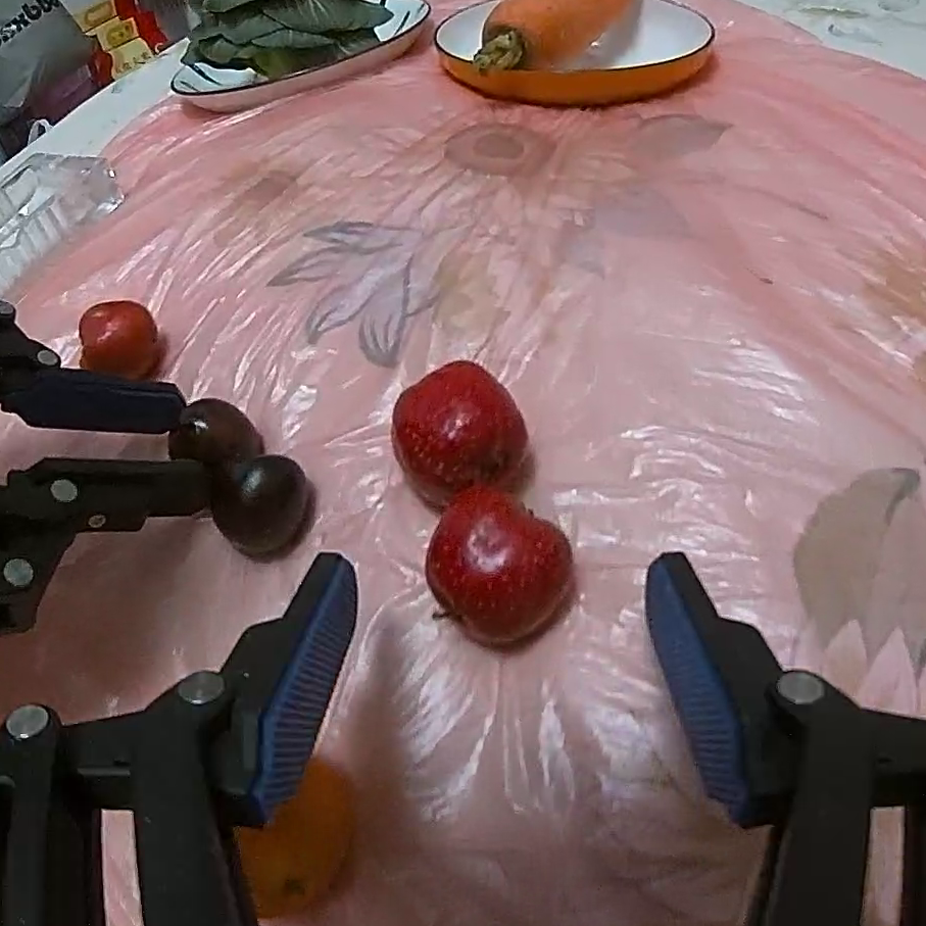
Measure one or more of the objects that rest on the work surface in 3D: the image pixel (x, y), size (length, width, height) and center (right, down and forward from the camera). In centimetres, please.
red apple: [502, 571]; [3.1, 2.7, 2.0]; [0.7, 2.5, 13.7] cm

